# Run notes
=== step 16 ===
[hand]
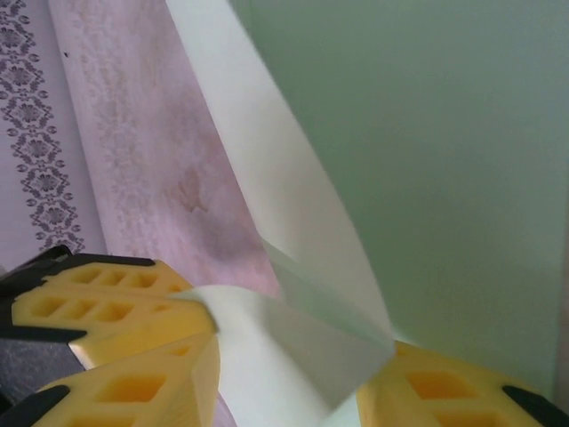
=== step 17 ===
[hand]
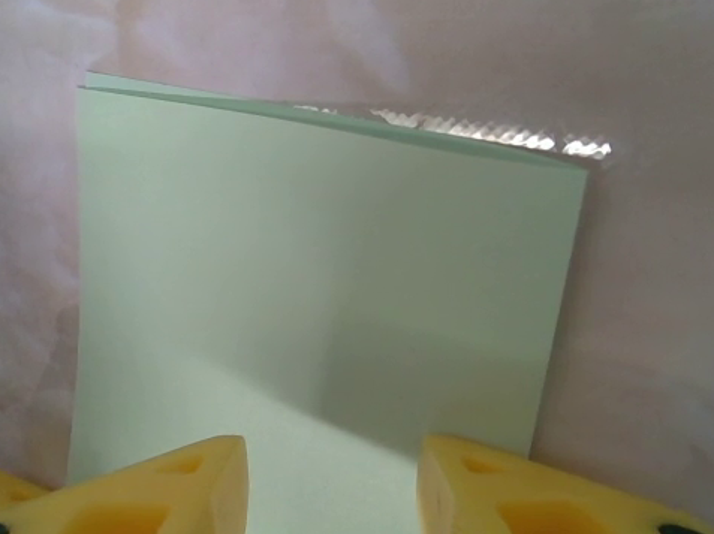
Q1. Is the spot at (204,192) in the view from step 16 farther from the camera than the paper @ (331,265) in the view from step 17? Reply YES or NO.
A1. YES

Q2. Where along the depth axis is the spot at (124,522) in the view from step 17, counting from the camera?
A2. 7.1 centimetres

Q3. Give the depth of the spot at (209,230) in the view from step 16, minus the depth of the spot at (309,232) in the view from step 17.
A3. 10.7 centimetres

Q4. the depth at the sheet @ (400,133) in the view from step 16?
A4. 8.4 centimetres

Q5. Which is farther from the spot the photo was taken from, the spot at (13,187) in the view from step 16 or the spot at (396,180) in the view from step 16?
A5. the spot at (13,187) in the view from step 16

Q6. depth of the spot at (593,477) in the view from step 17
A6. 8.4 centimetres

